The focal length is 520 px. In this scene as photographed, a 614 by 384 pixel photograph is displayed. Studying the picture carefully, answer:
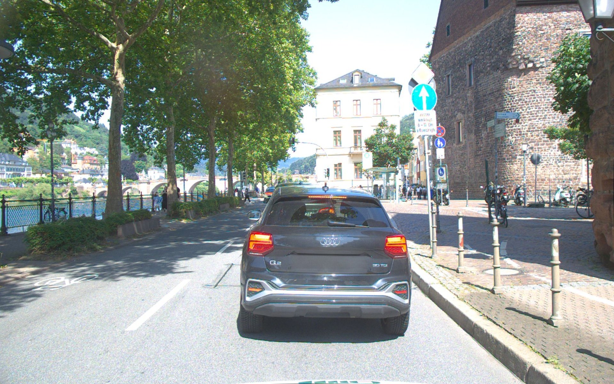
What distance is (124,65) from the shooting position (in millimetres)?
18822

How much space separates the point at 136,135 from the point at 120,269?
2916 centimetres

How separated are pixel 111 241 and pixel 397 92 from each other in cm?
5722

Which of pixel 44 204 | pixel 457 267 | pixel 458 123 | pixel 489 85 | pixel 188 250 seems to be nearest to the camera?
pixel 457 267

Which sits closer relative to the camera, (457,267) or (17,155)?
(457,267)

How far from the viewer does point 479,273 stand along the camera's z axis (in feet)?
25.7

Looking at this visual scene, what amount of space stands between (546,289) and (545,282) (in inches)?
17.2

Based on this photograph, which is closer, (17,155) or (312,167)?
(17,155)

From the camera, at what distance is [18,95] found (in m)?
20.3

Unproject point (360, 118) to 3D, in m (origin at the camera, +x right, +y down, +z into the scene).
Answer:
(6.47, -8.85, 68.67)

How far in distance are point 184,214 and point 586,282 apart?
2209 cm

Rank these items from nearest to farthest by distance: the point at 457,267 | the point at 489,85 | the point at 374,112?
the point at 457,267, the point at 489,85, the point at 374,112

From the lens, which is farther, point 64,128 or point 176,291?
point 64,128

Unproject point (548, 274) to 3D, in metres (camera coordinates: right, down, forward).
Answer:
(3.42, 1.18, 7.47)

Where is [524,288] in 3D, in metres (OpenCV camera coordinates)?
(2.75, 1.23, 6.69)

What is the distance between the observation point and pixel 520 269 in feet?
26.1

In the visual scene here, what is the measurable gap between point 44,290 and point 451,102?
46398 mm

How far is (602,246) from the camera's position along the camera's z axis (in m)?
7.94

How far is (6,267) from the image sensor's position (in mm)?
10625

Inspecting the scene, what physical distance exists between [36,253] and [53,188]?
8.53 m

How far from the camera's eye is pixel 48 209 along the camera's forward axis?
64.8 feet

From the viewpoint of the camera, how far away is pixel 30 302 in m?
7.38

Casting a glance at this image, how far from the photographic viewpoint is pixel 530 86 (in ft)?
128
